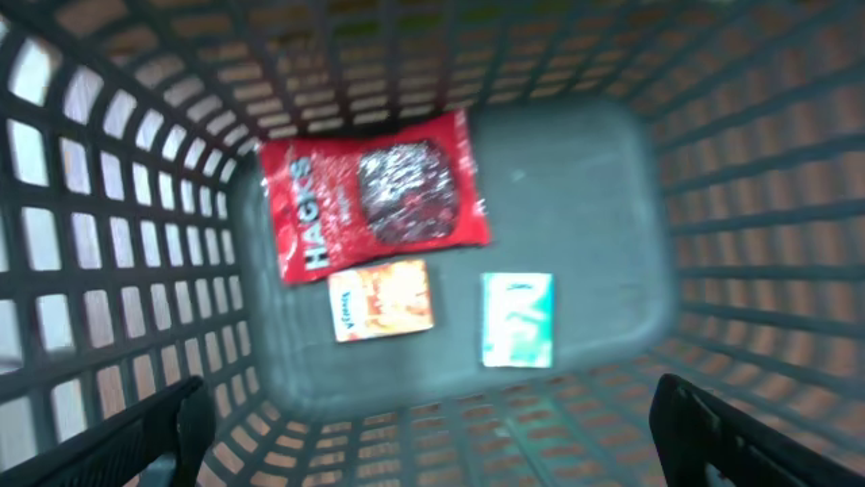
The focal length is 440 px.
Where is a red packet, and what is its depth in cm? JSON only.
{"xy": [372, 196], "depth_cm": 33.5}
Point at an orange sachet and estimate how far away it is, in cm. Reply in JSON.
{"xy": [381, 300], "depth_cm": 34.1}
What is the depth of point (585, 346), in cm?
36.7
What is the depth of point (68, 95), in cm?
19.2
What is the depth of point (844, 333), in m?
0.241
